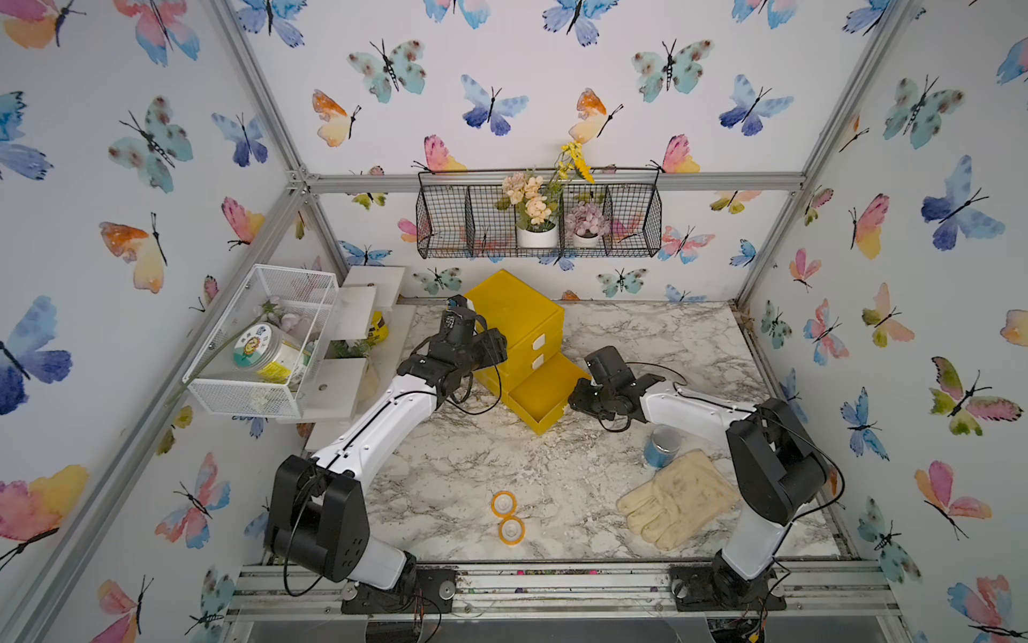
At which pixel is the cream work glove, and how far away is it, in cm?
(664, 508), 84.7 cm
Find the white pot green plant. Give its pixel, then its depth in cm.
(337, 349), 96.6 cm
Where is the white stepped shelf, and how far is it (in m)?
(368, 342), 0.968 m
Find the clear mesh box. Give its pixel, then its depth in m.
(290, 312), 0.762 m
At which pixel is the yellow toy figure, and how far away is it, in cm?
(378, 329), 108.1 cm
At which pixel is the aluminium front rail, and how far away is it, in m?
(619, 588), 0.769 m
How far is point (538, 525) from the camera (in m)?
0.833
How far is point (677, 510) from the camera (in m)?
0.844
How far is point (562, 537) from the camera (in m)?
0.819
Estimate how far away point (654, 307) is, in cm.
123.2
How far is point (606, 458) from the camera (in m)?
0.924
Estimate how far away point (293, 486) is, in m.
0.427
